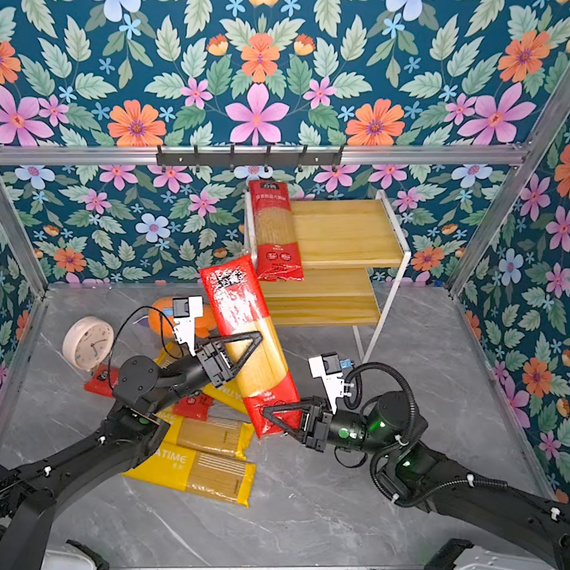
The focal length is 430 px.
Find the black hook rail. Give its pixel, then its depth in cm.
(195, 161), 93.3 cm
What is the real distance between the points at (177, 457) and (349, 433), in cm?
38.8
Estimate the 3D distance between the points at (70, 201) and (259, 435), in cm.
73.3
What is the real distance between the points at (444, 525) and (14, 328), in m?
1.104
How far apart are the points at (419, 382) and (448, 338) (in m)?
0.175
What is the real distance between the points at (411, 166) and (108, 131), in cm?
67.6
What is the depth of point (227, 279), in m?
0.676
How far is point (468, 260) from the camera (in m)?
1.164
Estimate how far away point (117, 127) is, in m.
0.916
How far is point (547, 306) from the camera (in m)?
0.924
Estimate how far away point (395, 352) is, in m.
1.095
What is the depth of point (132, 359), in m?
0.606
